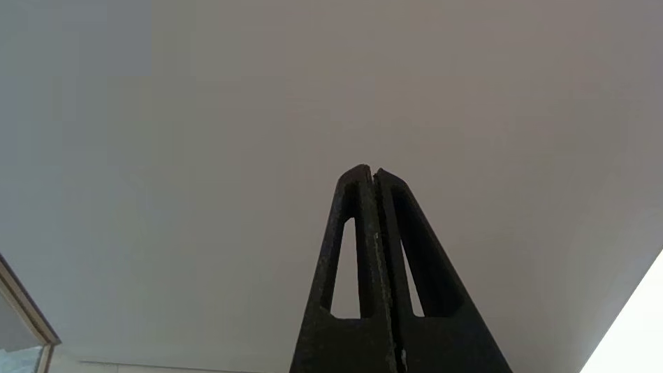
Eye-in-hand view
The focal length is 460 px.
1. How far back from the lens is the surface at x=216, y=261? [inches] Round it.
about 24 in
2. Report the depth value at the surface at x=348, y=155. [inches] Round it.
about 19 in
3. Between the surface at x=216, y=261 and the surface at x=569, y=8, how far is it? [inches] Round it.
about 19 in
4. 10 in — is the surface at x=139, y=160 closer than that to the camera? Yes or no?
no
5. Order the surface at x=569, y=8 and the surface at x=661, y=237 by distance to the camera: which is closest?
the surface at x=569, y=8
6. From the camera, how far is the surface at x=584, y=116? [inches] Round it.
about 18 in
